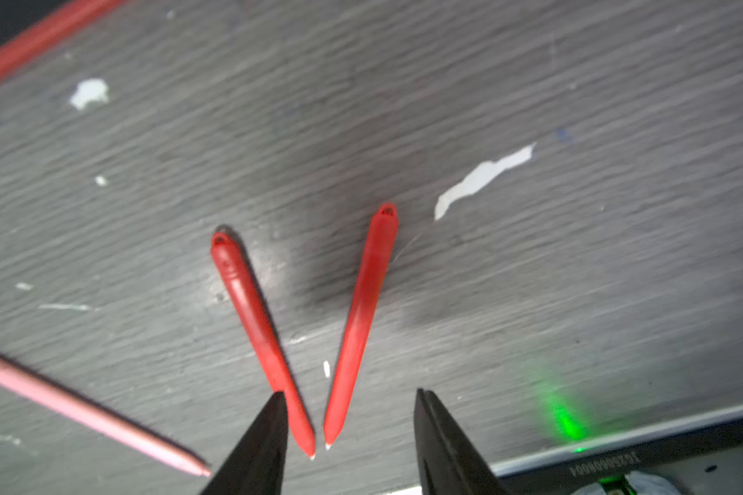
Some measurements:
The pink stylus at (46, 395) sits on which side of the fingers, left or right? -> left
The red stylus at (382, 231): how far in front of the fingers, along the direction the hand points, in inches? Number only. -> 0.8
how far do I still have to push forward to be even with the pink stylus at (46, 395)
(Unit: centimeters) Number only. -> 1.6
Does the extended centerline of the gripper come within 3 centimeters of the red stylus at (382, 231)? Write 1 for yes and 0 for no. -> 0
